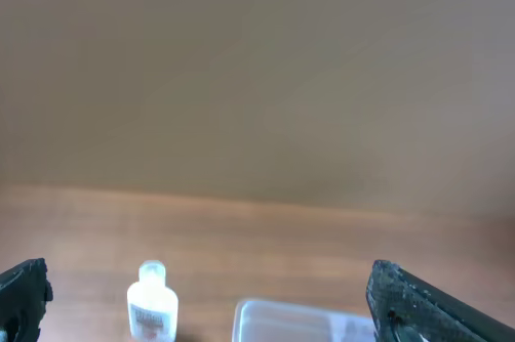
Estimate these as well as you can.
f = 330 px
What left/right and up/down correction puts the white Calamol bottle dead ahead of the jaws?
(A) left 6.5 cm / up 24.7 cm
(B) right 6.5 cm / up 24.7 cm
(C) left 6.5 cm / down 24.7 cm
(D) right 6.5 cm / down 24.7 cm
(C)
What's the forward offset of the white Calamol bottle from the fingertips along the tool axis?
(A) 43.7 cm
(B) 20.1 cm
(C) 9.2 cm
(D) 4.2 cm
(B)
